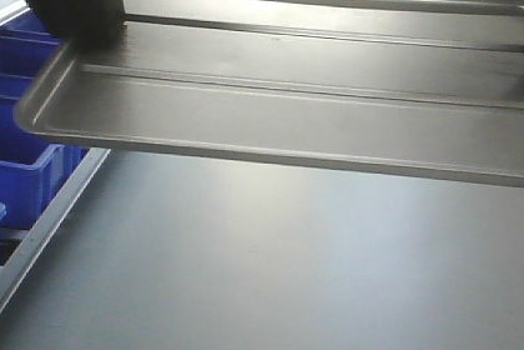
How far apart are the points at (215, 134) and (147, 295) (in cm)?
138.6
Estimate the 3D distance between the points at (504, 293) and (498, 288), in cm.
1.9
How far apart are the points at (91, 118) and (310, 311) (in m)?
1.285
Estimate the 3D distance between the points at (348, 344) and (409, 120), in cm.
118.6
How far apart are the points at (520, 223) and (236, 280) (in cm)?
86.0
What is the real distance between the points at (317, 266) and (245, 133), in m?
1.430
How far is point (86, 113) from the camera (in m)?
0.266
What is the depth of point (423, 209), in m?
1.892
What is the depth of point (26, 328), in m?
1.447
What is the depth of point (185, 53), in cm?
30.1
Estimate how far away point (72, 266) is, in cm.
168.0
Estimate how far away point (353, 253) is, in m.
1.699
